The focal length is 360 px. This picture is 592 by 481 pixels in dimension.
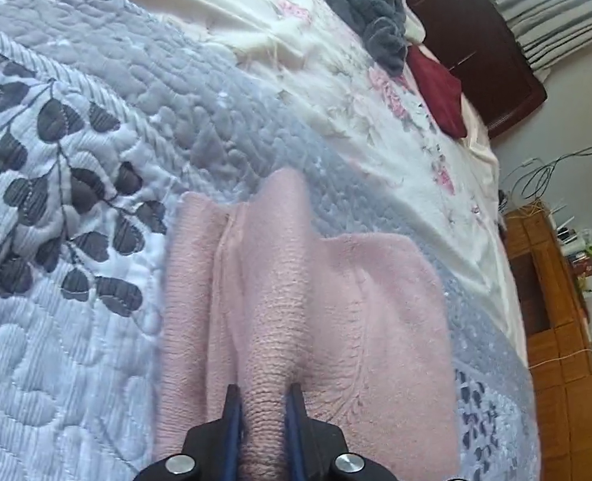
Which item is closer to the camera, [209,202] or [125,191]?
[125,191]

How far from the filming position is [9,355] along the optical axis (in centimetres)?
10.7

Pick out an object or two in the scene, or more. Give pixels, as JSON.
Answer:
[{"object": "pink knit garment", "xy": [381, 325]}]

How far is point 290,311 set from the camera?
13.1 cm

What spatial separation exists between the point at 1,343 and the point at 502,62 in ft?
6.36

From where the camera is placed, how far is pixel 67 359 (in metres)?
0.13

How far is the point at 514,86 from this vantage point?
145.9cm

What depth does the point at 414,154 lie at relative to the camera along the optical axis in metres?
0.71

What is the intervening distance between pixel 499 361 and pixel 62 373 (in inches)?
27.64

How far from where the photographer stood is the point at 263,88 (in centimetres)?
34.9

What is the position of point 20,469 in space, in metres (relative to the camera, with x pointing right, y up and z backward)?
(-0.104, -0.082, -0.086)

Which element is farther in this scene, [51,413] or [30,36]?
[30,36]

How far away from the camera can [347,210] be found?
1.355ft

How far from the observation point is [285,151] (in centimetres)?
32.5

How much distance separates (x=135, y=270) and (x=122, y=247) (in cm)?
1.5

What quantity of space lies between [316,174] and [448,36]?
148.3 centimetres

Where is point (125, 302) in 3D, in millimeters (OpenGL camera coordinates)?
(-84, -29, -163)
